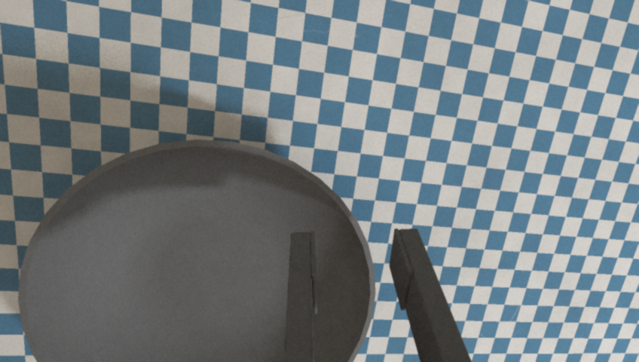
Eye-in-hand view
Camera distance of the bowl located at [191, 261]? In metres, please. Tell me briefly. The bowl located at [191, 261] sits 0.201 meters from the camera.
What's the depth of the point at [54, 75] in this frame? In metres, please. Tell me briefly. The point at [54, 75] is at a depth of 0.170 meters.
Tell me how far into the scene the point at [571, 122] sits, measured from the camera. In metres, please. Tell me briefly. In this image, the depth of the point at [571, 122] is roughly 0.223 meters.
